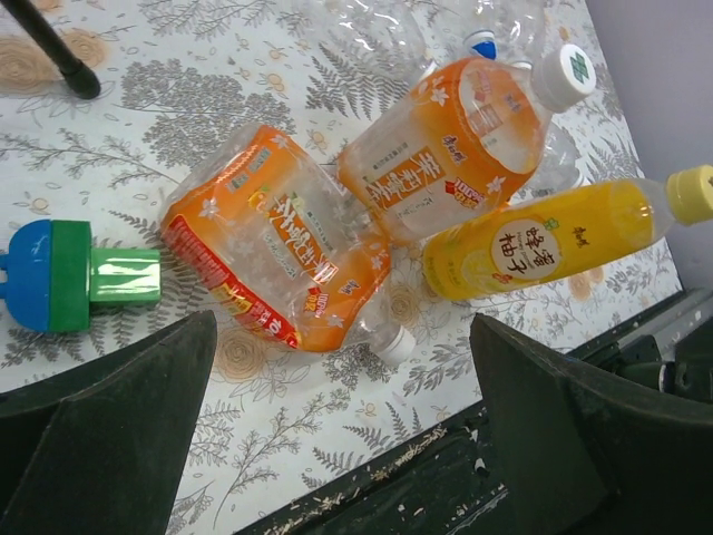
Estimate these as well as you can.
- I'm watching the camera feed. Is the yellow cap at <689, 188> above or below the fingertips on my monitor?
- In the photo, the yellow cap at <689, 188> is above the fingertips.
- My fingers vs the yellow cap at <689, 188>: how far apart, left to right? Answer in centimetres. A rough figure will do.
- Measured sideways from the fingers, the position of the yellow cap at <689, 188> is 18 centimetres to the right.
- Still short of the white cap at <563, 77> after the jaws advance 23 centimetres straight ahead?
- No.
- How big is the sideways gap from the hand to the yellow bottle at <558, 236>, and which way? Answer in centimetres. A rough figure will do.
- The left/right gap between the gripper fingers and the yellow bottle at <558, 236> measures 14 centimetres to the right.
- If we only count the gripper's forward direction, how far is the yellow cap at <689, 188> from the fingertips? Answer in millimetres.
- The forward offset of the yellow cap at <689, 188> from the gripper's fingertips along the gripper's pointing direction is 102 millimetres.
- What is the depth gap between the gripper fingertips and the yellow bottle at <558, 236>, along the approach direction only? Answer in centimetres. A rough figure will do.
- Counting only the direction the gripper points, the yellow bottle at <558, 236> is ahead of the jaw tips by 12 centimetres.
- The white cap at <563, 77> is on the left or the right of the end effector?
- Measured against the claw, the white cap at <563, 77> lies right.
